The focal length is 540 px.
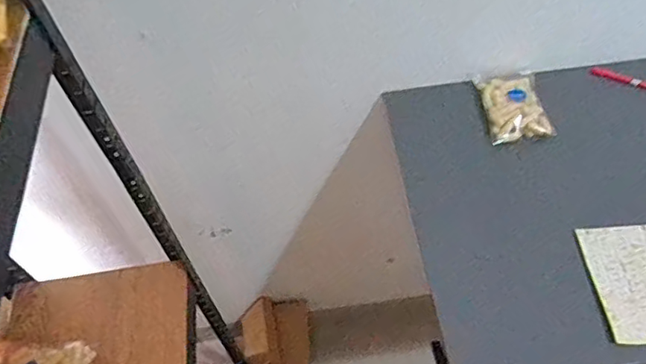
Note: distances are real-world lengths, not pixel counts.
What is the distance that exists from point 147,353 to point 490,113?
0.67m

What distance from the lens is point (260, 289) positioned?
137.8 centimetres

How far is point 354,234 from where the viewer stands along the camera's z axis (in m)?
1.35

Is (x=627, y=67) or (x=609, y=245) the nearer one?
(x=609, y=245)

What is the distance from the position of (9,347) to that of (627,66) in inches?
43.87

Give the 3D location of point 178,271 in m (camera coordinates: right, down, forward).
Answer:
(-0.250, 0.160, 0.947)

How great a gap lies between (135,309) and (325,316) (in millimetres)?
602

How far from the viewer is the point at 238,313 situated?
1373 millimetres

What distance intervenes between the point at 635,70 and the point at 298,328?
959 millimetres

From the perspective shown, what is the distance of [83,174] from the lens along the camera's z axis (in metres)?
0.96

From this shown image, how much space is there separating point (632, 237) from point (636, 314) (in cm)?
11.7

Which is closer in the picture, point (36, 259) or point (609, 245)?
point (609, 245)

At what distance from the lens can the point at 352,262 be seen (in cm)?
137.9

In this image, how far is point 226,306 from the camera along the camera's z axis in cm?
136.5

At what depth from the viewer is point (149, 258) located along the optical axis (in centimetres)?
114.5

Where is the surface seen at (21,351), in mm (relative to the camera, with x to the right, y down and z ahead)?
(-458, 263, 828)

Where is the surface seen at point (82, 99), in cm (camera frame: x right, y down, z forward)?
(-28.1, -9.2, 67.3)

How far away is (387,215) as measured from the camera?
1312mm

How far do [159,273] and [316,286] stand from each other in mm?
526

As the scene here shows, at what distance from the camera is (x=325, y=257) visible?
1.38 metres
